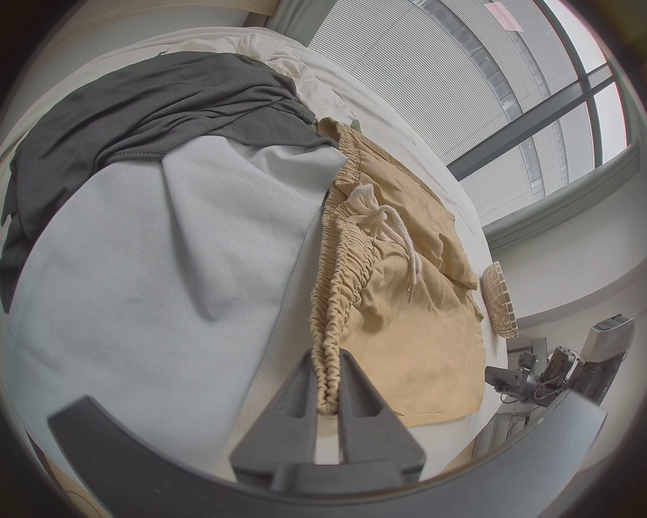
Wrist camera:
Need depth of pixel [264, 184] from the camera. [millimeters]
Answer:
124 millimeters
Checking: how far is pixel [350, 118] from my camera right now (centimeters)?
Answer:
25.7 centimeters
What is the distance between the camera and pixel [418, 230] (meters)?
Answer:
0.205 meters
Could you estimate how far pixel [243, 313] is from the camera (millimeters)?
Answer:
100 millimeters
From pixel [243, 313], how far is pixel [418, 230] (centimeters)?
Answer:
21.2 centimeters
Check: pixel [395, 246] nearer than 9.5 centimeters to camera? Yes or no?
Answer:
no
